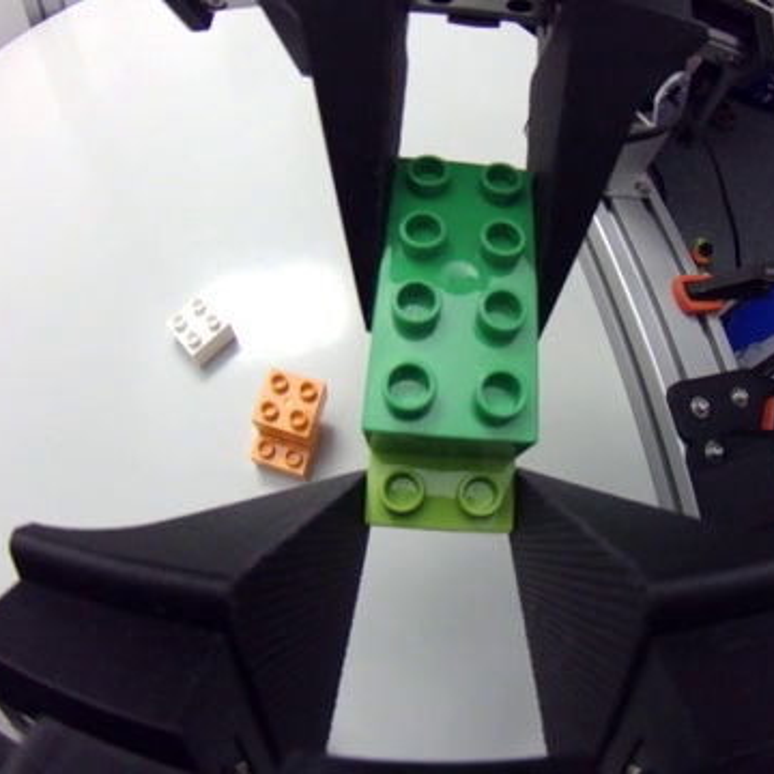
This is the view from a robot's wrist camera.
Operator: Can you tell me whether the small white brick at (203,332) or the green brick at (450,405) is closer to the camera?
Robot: green brick
